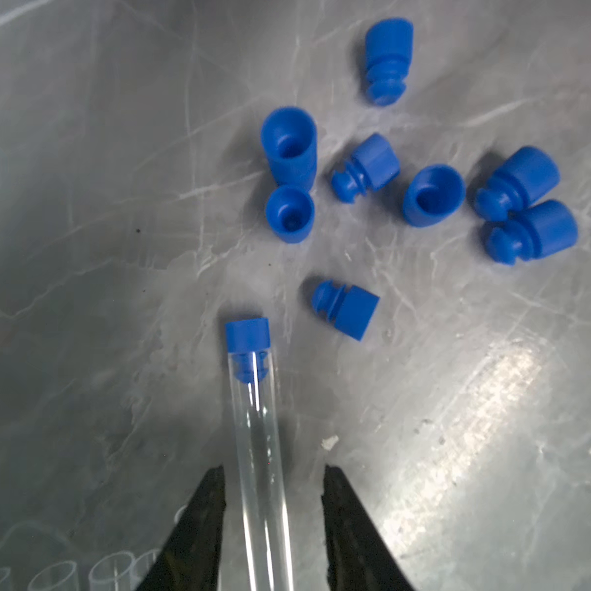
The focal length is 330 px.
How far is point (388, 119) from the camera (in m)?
0.119
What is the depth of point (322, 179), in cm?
12.1
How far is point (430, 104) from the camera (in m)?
0.117
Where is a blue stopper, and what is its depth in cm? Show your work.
Position in the image: (526, 177)
Edges: (499, 167), (530, 205)
Span in pixels = √((530 − 499)² + (205 − 167)²) = 49 px
Physical span ≈ 1.5 cm
Depth = focal length × physical span ÷ span in pixels = 330 × 1.5 ÷ 49 = 10.1 cm
